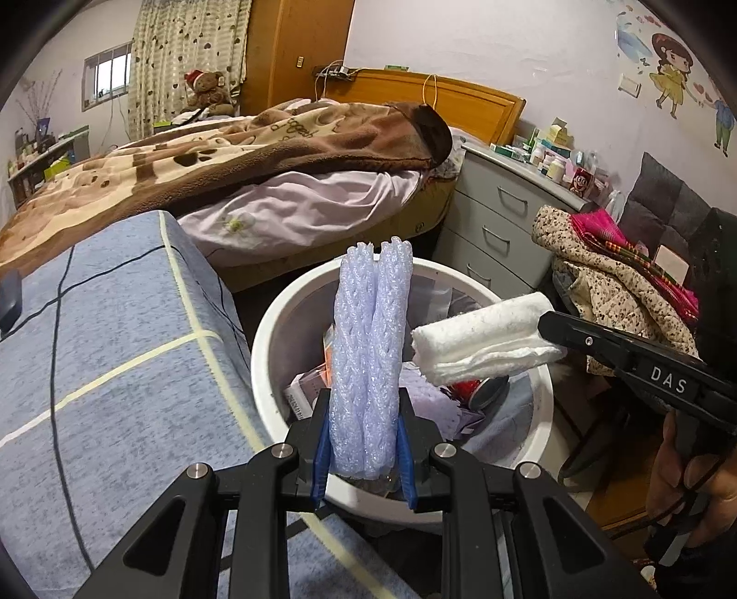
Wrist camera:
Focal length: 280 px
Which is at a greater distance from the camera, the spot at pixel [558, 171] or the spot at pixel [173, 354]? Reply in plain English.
The spot at pixel [558, 171] is further.

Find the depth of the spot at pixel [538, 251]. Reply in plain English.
Its depth is about 0.670 m.

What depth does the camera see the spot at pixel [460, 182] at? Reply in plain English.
It's about 0.778 m away.

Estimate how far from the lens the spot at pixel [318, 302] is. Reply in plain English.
Roughly 0.258 m.

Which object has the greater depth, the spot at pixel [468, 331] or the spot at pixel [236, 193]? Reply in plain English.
The spot at pixel [236, 193].

